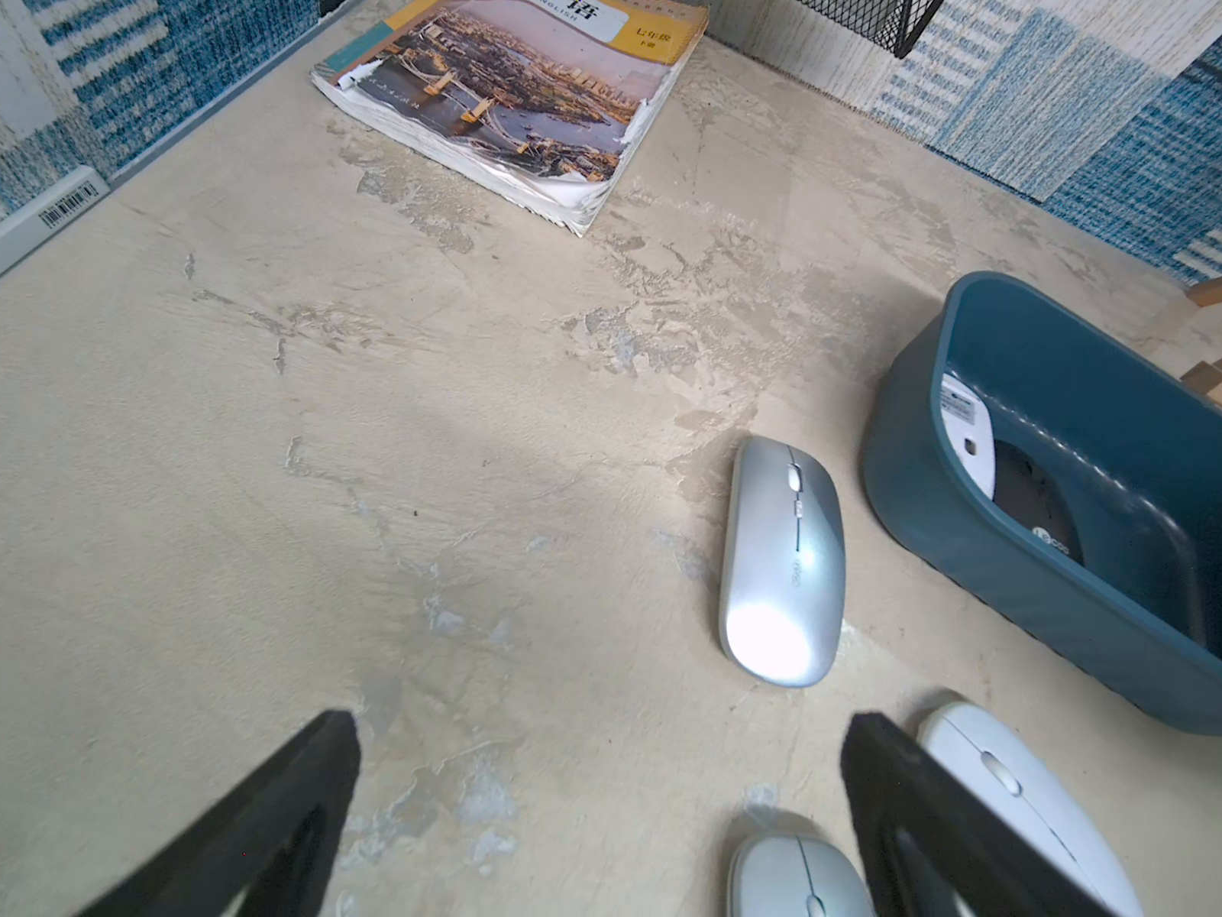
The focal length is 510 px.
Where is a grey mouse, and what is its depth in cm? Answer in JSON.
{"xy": [780, 613], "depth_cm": 21.1}
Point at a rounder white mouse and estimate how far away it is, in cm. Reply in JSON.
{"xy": [964, 737], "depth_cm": 21.9}
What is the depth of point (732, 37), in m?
0.461
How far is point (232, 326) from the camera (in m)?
0.227
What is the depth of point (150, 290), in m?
0.225
